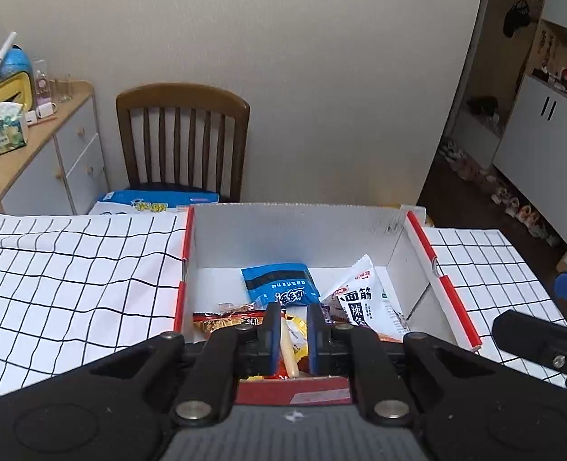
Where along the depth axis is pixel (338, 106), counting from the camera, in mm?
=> 1082 mm.
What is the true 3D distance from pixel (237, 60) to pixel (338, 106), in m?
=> 0.374 m.
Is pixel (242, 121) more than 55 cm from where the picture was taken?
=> Yes.
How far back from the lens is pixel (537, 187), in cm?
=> 181.8 cm.
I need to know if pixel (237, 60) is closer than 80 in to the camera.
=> Yes.
